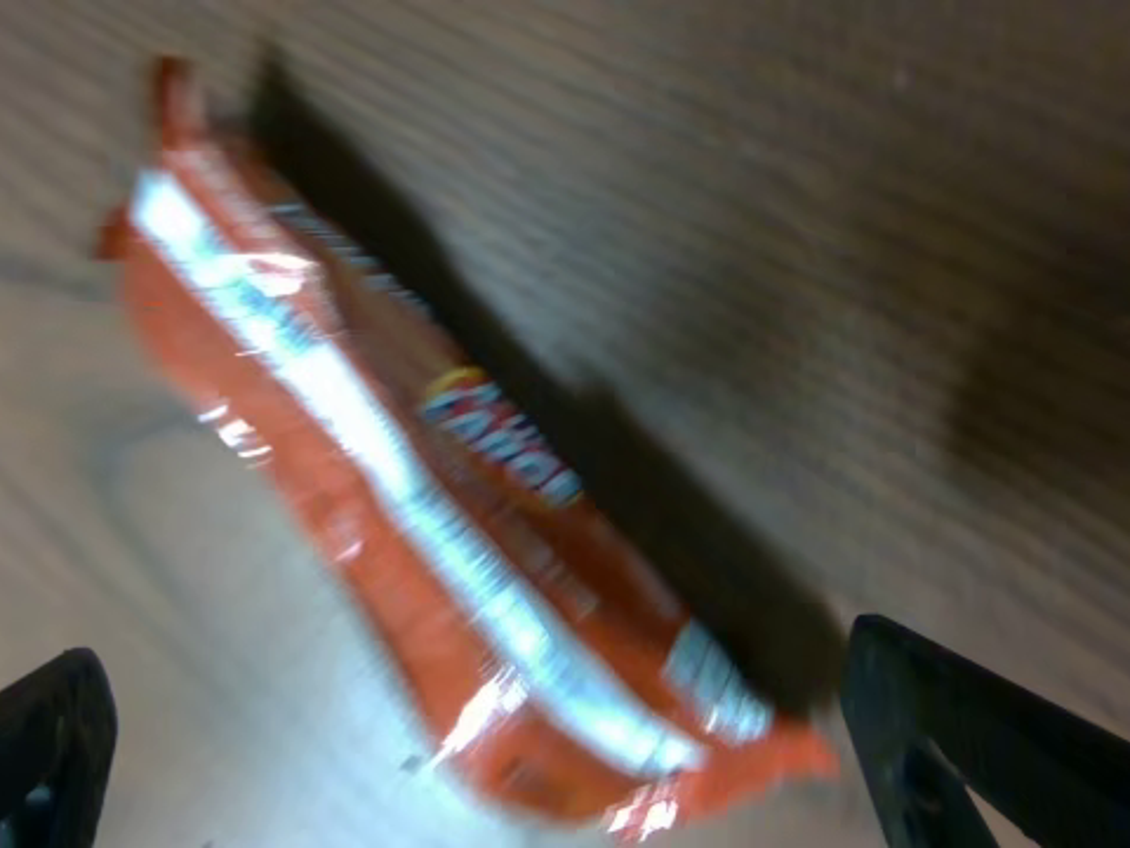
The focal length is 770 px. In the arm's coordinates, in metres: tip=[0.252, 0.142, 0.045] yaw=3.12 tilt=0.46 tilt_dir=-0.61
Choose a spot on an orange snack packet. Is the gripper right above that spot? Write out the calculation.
Orange snack packet: pixel (596, 719)
Spot straight below the gripper: (524, 613)
Gap right in the image: about 0.011 m
Gap up in the image: about -0.016 m
Image right, in the arm's axes = (cos(yaw), sin(yaw)) = (cos(3.12), sin(3.12)) = (-1.000, 0.022)
Image up, in the arm's axes = (-sin(yaw), cos(yaw)) = (-0.022, -1.000)
Move = gap right * image right + gap up * image up = 0.011 * (-1.000, 0.022) + (-0.016) * (-0.022, -1.000) = (-0.011, 0.016) m
New position = tip + move = (0.252, 0.142) + (-0.011, 0.016) = (0.241, 0.158) m
Length of the move = sqrt((-0.011)^2 + 0.016^2) = 0.019 m
Lined up (within 0.02 m)? 0.019 < 0.02, so yes
